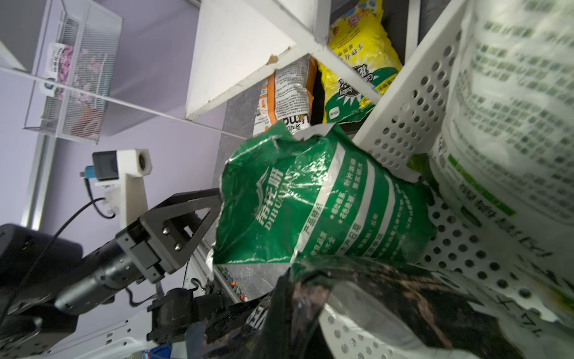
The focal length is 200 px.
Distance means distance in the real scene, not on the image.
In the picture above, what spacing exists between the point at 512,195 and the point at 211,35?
312 millimetres

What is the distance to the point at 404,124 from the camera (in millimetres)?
179

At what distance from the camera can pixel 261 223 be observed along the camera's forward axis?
138 millimetres

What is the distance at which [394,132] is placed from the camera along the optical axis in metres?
0.179

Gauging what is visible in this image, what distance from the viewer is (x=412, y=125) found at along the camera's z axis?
0.181 meters

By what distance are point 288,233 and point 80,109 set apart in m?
0.530

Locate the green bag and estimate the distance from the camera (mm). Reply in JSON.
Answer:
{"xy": [310, 199], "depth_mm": 124}

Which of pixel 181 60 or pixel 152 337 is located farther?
pixel 181 60

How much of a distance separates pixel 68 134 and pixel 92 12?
224 millimetres

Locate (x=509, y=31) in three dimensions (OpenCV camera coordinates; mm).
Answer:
(77, -47, 70)

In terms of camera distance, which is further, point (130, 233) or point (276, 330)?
point (130, 233)

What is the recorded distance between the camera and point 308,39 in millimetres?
118

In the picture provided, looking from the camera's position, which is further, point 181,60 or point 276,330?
point 181,60

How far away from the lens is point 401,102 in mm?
165

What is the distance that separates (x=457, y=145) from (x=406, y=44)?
0.176 meters

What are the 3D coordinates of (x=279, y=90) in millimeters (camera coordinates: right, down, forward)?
(-13, -116, 296)

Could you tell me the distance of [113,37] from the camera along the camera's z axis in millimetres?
413

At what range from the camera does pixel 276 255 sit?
0.443 ft
